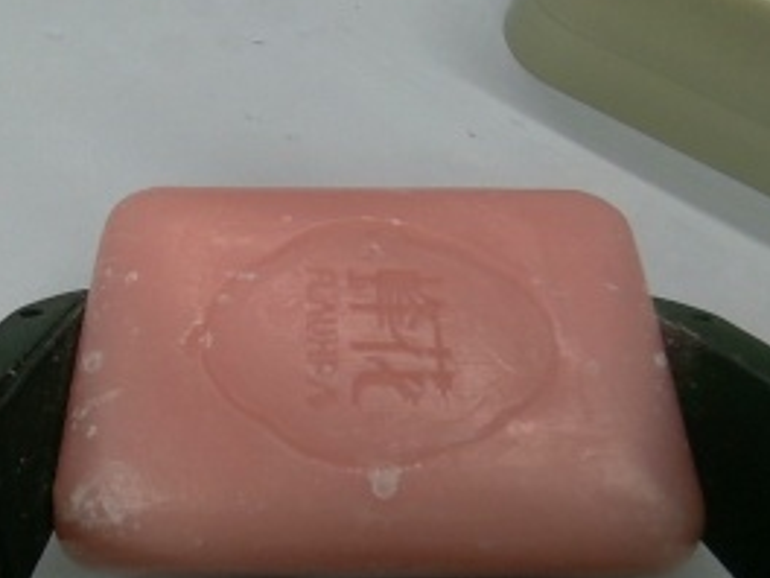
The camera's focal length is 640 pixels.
Looking at the soap bar seen at (374, 401), how wide is it?
1: 19 millimeters
2: 30 millimeters
3: 76 millimeters
4: 47 millimeters
4
How far into the scene is the soap dish seen at (742, 51), counting from the camera?
1: 176 millimeters
2: 65 millimeters
3: 107 millimeters
3
Estimate the real-world distance between the soap bar seen at (374, 401) and the soap dish seen at (742, 51).
1: 137 millimeters
2: 93 millimeters
3: 202 millimeters
2
Looking at this picture, how long is the soap bar seen at (374, 401)?
1: 152 millimeters
2: 71 millimeters
3: 48 millimeters
4: 104 millimeters
2
